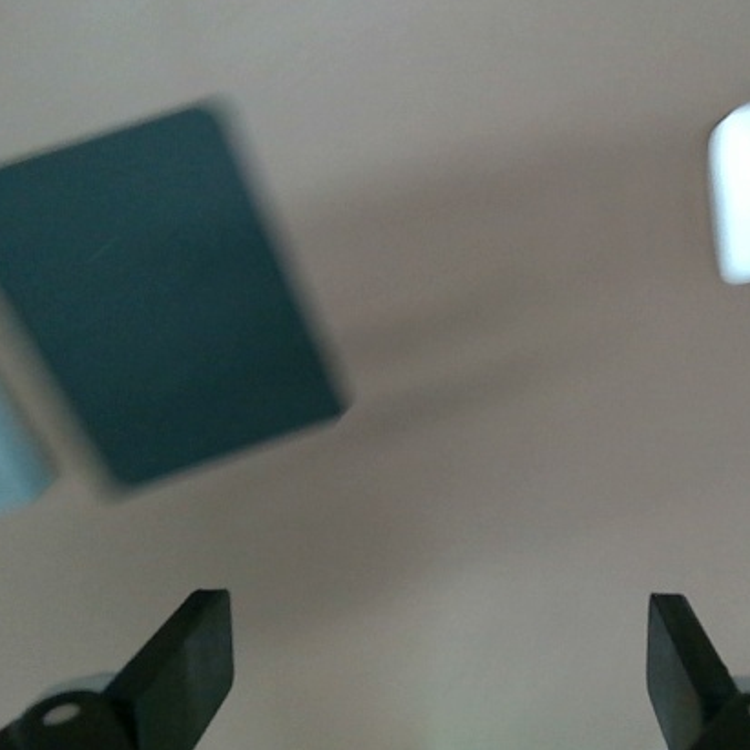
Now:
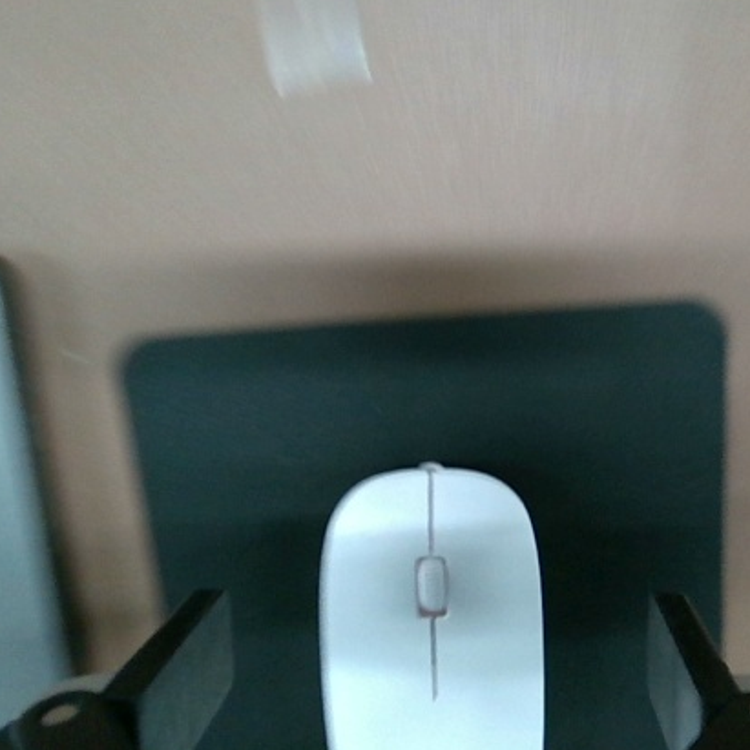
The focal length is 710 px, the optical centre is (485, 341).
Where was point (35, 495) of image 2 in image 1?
out of view
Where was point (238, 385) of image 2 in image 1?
[0, 201]
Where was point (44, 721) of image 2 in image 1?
on the gripper
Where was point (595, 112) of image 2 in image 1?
[120, 23]
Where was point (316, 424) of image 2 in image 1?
[47, 211]
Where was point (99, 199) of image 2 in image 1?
out of view
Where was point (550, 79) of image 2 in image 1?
[91, 12]
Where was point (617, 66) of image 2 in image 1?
out of view
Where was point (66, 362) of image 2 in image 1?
out of view
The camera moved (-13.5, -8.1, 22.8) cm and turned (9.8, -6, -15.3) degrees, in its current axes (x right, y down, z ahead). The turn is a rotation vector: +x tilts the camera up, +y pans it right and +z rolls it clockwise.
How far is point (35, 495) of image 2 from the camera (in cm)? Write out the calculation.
In image 1: out of view, so can't triangulate
Depth ≈ 18.6 cm
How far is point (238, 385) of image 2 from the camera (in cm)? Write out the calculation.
In image 1: (0, 201)
Lens distortion: small
Without the rotation = (0, 201) rotated by (-9.8, 6, 15.3) degrees = (147, 225)
Parallax in y = 225 - 385 = -160 px
Pixels from centre = 225 - 341 = -116 px
Depth = (focal length · move down - pixels from centre · move ahead) / parallax = (710 · (-8.1) - (-116) · 22.8) / (-160) = (-5751 - (-2644.8)) / (-160) = -3106.2 / (-160) = 19.4 cm
